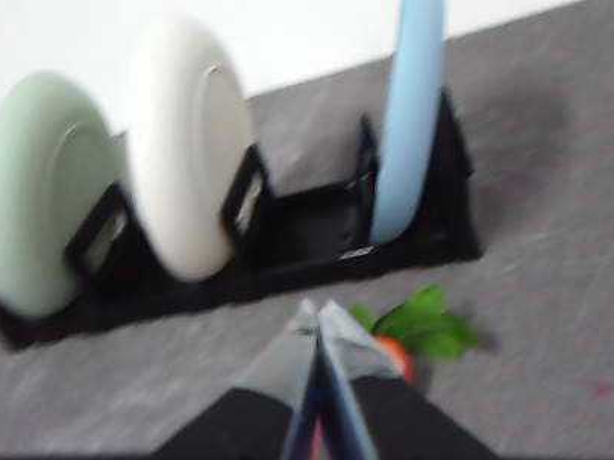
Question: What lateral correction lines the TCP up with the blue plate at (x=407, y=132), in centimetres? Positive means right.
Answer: 5.0

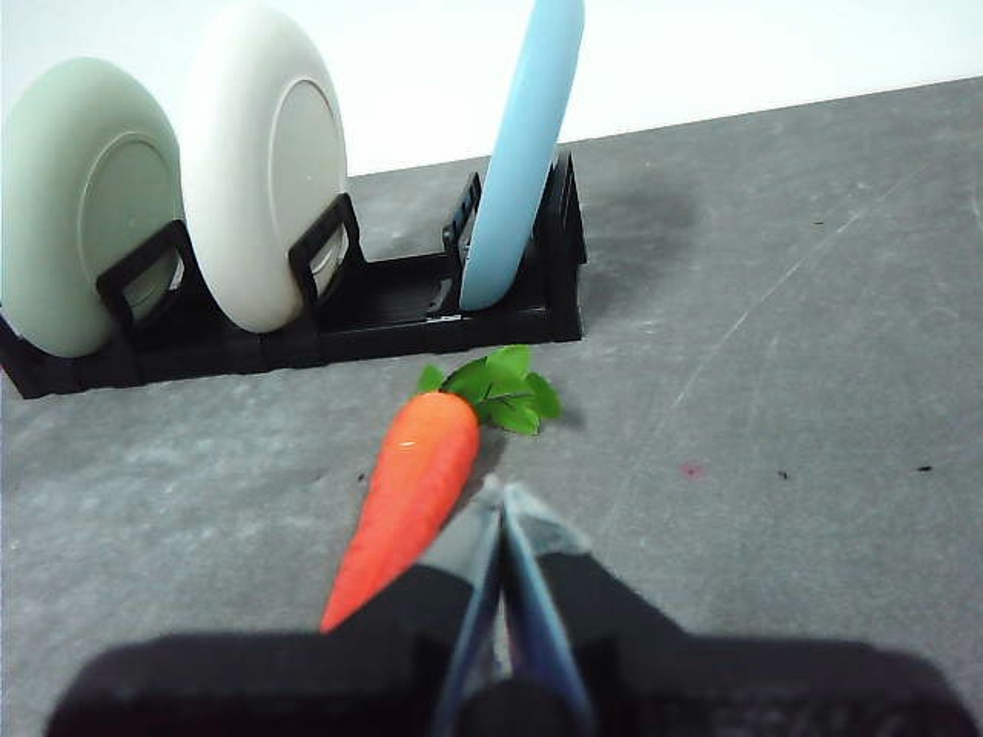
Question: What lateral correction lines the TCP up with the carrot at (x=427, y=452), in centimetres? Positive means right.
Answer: -3.2

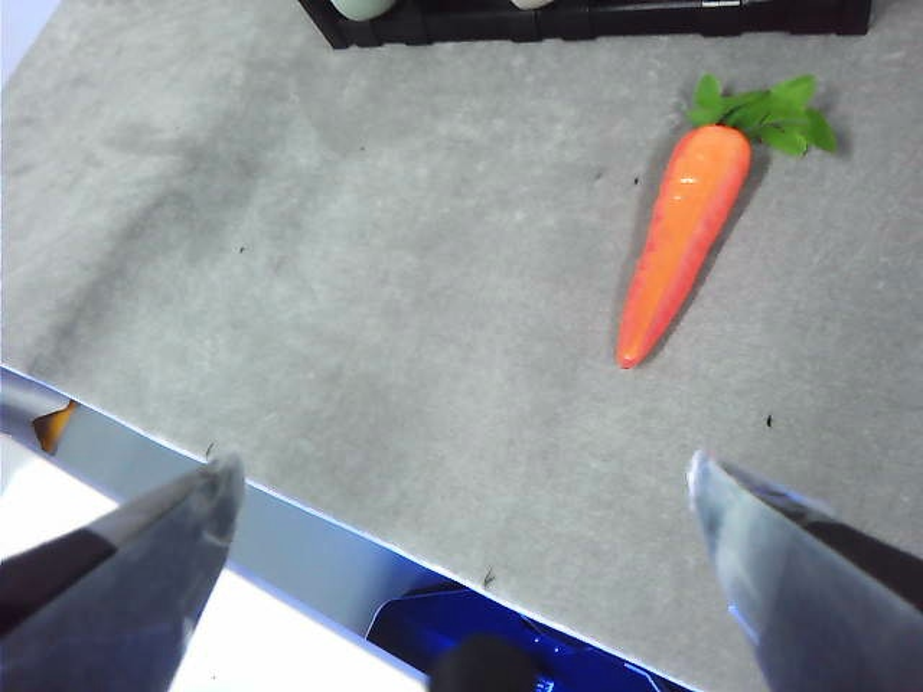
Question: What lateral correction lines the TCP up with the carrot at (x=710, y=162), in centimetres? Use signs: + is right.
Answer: 12.6

